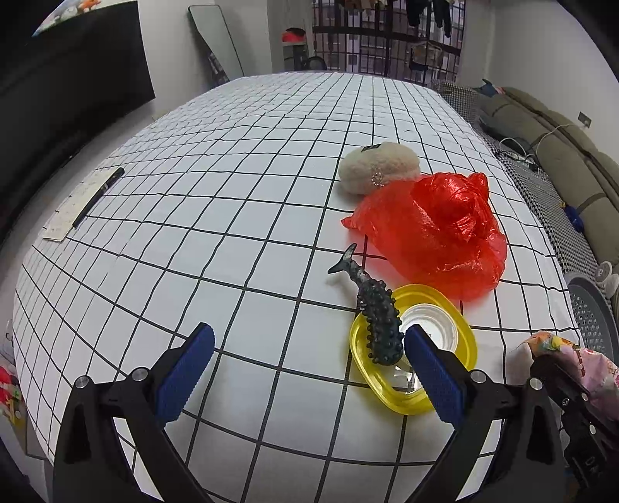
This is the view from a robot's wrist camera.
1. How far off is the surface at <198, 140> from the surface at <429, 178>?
371mm
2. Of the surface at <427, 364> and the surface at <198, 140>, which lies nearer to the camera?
the surface at <427, 364>
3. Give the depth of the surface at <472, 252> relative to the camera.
125mm
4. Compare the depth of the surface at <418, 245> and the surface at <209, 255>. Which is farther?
the surface at <209, 255>
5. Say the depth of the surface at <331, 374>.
126mm
